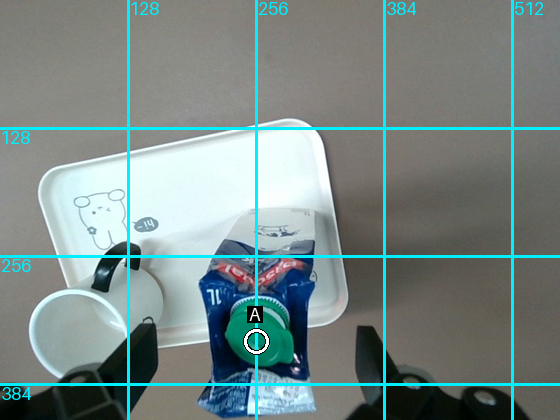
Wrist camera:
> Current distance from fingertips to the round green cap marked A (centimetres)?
1 centimetre
